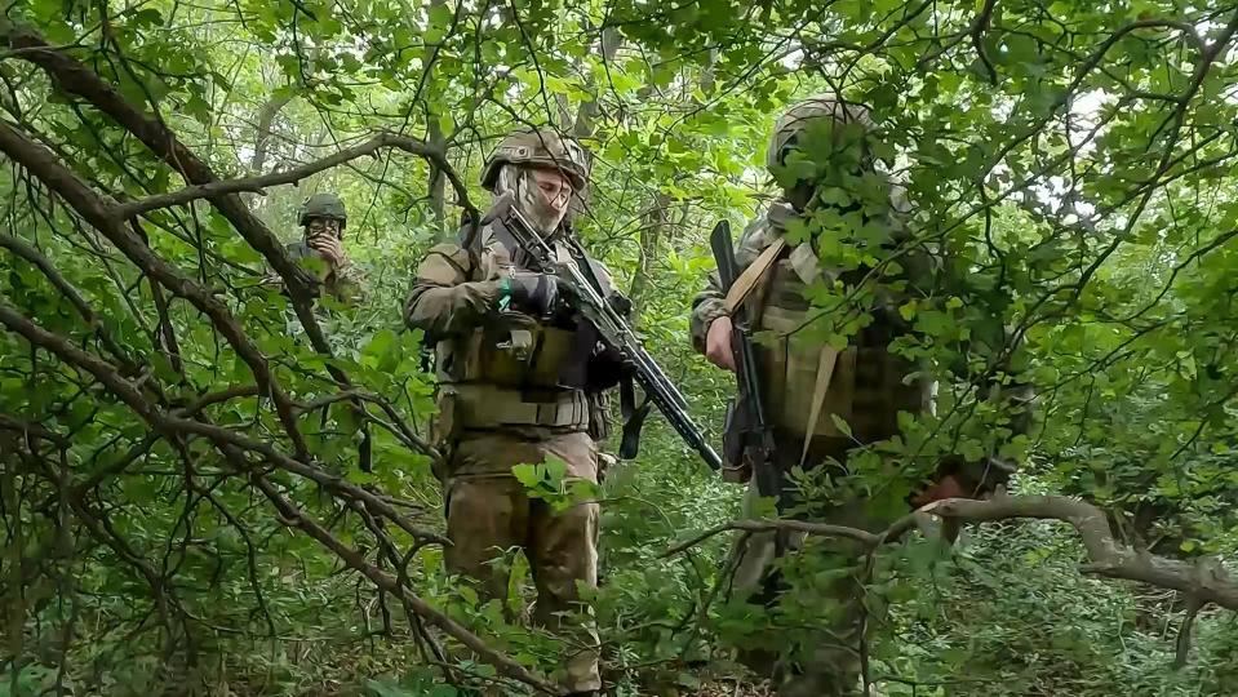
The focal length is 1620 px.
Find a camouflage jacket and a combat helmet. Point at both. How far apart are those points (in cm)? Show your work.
Camouflage jacket: at (853, 367), depth: about 415.4 cm
Combat helmet: at (538, 155), depth: about 472.6 cm
Offset in the image plane: about 103.8 cm
Depth offset = 472.6 - 415.4 = 57.2 cm
Straight-line distance = sqrt(offset in the image plane^2 + depth offset^2) = sqrt(103.8^2 + 57.2^2) = 118.5 cm
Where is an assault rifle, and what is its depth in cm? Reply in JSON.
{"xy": [748, 378], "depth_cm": 434.2}
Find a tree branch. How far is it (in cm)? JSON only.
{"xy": [302, 174], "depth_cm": 278.2}
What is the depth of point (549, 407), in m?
4.62
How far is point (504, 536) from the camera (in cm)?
462.8
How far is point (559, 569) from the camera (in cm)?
463.2
